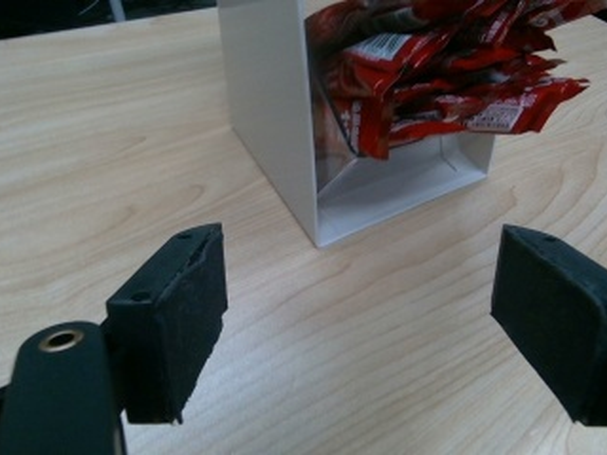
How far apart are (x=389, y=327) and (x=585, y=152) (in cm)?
22.8

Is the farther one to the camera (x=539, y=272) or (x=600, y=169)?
(x=600, y=169)

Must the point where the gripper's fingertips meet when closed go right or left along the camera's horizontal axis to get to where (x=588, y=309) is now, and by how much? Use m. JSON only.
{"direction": "right", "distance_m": 0.034}

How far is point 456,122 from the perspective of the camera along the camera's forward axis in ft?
0.560

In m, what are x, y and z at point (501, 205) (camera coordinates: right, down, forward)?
(0.131, -0.014, 0.266)

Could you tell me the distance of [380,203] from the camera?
0.258 metres

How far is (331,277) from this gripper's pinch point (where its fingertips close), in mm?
113

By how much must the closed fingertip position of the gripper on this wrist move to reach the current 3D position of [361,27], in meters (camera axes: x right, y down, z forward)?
(0.008, -0.084, 0.043)

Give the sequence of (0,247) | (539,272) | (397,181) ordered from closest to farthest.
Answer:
(539,272) → (0,247) → (397,181)

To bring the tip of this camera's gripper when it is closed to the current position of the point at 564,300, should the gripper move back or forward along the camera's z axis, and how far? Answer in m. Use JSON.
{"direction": "back", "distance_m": 0.039}

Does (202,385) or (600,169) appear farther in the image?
(600,169)

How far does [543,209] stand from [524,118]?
0.130m

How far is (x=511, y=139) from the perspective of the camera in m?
0.312

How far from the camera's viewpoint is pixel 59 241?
0.230m

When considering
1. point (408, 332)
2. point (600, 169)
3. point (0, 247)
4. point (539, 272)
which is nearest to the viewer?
point (539, 272)

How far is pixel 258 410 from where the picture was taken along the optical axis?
17.9 cm

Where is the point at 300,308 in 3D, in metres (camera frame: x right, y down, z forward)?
(-0.001, 0.041, 0.211)

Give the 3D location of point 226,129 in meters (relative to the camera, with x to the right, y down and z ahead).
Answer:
(-0.055, -0.070, 0.300)

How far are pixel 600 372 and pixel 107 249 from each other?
0.740ft

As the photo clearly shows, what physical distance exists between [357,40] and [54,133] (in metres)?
0.229

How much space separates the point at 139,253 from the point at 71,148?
10.5 cm

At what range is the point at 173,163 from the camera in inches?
10.78

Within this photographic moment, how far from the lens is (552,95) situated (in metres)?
0.164

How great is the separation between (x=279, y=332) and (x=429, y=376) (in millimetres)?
74

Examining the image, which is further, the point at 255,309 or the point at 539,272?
the point at 255,309

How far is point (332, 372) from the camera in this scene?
191 millimetres

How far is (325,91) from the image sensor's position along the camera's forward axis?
17.5 cm
